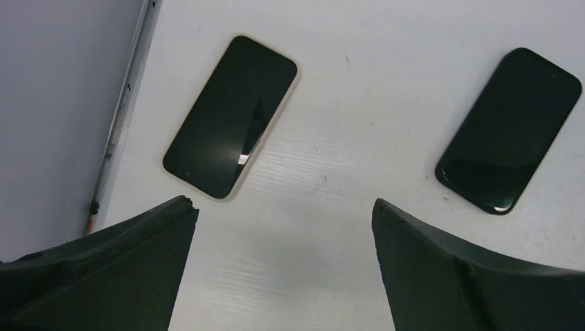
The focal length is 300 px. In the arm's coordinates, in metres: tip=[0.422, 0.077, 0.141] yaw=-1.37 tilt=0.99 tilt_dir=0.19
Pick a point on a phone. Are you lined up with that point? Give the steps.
Phone: pixel (500, 144)
Spot straight below the gripper: (285, 202)
Error right in the image ≈ 0.199 m
Error up in the image ≈ 0.053 m
Image right, in the arm's axes = (cos(yaw), sin(yaw)) = (cos(-1.37), sin(-1.37)) = (0.199, -0.980)
Image up, in the arm's axes = (-sin(yaw), cos(yaw)) = (0.980, 0.199)
Move = error right · image right + error up · image up = 0.199 · (0.199, -0.980) + 0.053 · (0.980, 0.199) = (0.092, -0.184) m
New position = tip + move = (0.422, 0.077) + (0.092, -0.184) = (0.514, -0.107) m
Distance to move = √(0.092² + (-0.184)²) = 0.206 m
Lined up (within 0.02 m)? 0.206 ≥ 0.02, so no
